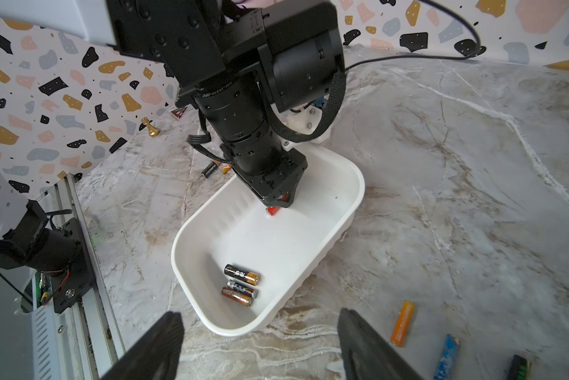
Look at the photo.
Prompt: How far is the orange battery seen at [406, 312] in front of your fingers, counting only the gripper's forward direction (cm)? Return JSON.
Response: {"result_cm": 9.1}

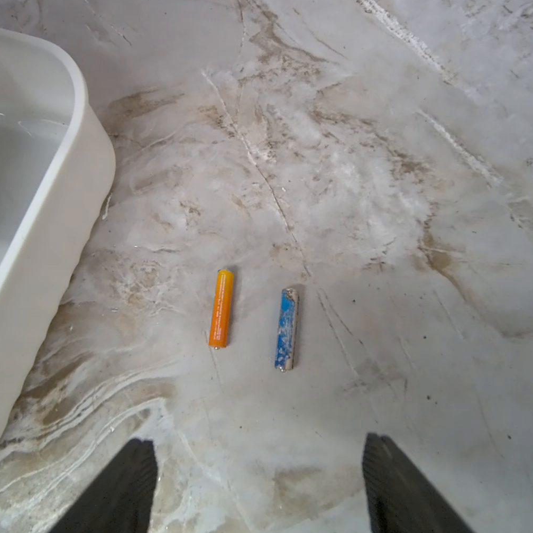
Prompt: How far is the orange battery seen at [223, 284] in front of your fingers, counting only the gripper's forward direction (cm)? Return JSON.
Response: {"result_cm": 11.9}

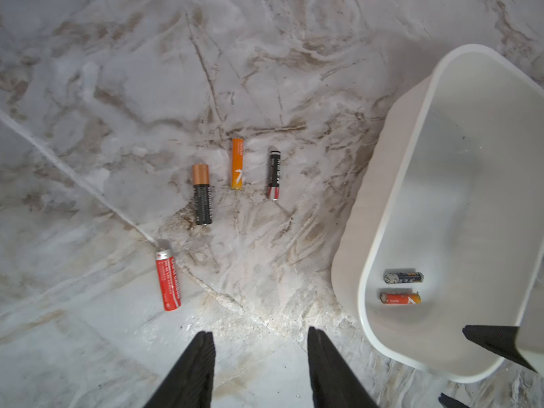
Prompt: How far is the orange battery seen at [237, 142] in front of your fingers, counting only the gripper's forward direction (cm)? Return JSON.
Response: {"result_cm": 14.4}

